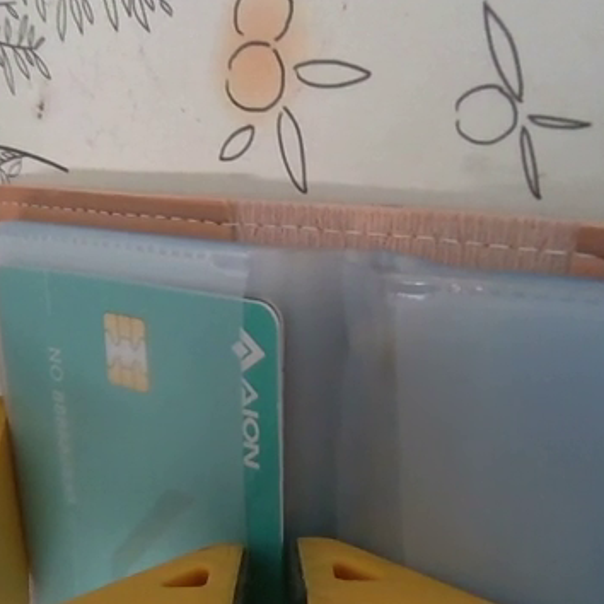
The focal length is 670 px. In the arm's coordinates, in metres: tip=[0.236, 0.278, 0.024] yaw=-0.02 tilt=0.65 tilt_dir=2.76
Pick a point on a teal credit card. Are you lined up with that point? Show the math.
Teal credit card: pixel (145, 434)
Where the gripper would land, going straight down: (270, 574)
Offset right in the picture ≈ -0.019 m
Offset up in the picture ≈ 0.018 m
Picture right, in the arm's axes = (cos(yaw), sin(yaw)) = (cos(-0.02), sin(-0.02)) = (1.000, -0.020)
Picture up, in the arm's axes = (-sin(yaw), cos(yaw)) = (0.020, 1.000)
Move = offset right · picture right + offset up · picture up = -0.019 · (1.000, -0.020) + 0.018 · (0.020, 1.000) = (-0.019, 0.018) m
Target = tip + move = (0.236, 0.278) + (-0.019, 0.018) = (0.217, 0.296) m
Length of the move = √((-0.019)² + 0.018²) = 0.026 m
Lined up (within 0.02 m)? 0.026 ≥ 0.02, so no
